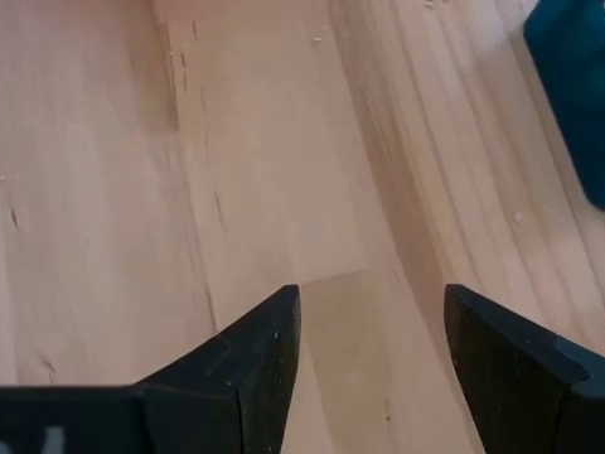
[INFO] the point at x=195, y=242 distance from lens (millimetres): 231
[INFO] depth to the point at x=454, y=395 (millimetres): 233
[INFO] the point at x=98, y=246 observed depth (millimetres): 222
